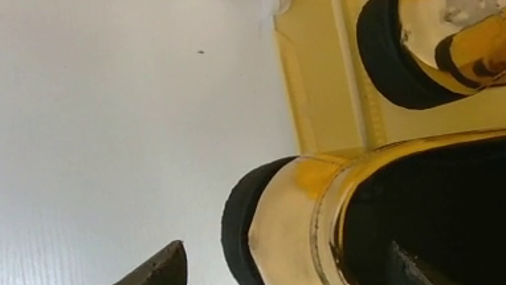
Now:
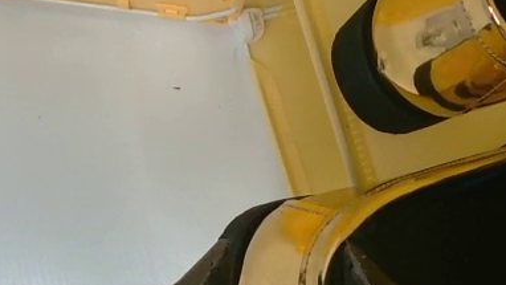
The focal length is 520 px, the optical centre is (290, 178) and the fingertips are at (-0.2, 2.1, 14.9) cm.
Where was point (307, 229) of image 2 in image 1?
[320, 178]
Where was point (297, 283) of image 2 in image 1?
[308, 227]
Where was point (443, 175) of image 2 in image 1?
[453, 140]
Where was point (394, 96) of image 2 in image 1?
[413, 69]
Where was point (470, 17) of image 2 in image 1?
out of view
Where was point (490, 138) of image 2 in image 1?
[501, 122]
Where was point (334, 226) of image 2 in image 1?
[346, 175]
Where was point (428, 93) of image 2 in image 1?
[447, 68]
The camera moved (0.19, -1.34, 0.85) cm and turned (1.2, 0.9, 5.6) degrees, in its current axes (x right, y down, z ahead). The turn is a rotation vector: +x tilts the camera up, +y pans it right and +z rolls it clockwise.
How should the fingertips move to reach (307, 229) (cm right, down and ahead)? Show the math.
Match in image 1: (320, 178)
Lens distortion: small
With the camera's turn undone = (320, 178) rotated by (-1.2, -0.9, -5.6) degrees = (312, 186)
Disparity in y = 186 - 229 = -43 px
Pixels from centre = 186 - 178 = 8 px
Depth = (focal length * move down - pixels from centre * move ahead) / disparity = (520 * (-1.34) - 8 * 0.85) / (-43) = (-696.8 - 6.8) / (-43) = -703.6 / (-43) = 16.4 cm
Right of the camera = (x - centre x) * depth / focal length = (307 - 290) * 16.4 / 520 = 0.5 cm
Down from the camera = (y - centre y) * depth / focal length = (229 - 178) * 16.4 / 520 = 1.6 cm
From the fingertips = (right, down, depth) - fingertips = (0.5, 1.6, 16.4) - (-0.2, 2.1, 14.9) = (0.7, -0.5, 1.5) cm
Between the fingers? maybe
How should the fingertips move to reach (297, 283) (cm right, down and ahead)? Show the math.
Match in image 1: (308, 227)
Lens distortion: small
With the camera's turn undone = (308, 227) rotated by (-1.2, -0.9, -5.6) degrees = (305, 236)
Disparity in y = 236 - 283 = -47 px
Pixels from centre = 236 - 178 = 58 px
Depth = (focal length * move down - pixels from centre * move ahead) / disparity = (520 * (-1.34) - 58 * 0.85) / (-47) = (-696.8 - 49.3) / (-47) = -746.1 / (-47) = 15.9 cm
Right of the camera = (x - centre x) * depth / focal length = (297 - 290) * 15.9 / 520 = 0.2 cm
Down from the camera = (y - centre y) * depth / focal length = (283 - 178) * 15.9 / 520 = 3.2 cm
From the fingertips = (right, down, depth) - fingertips = (0.2, 3.2, 15.9) - (-0.2, 2.1, 14.9) = (0.4, 1.1, 1.0) cm
Between the fingers? maybe
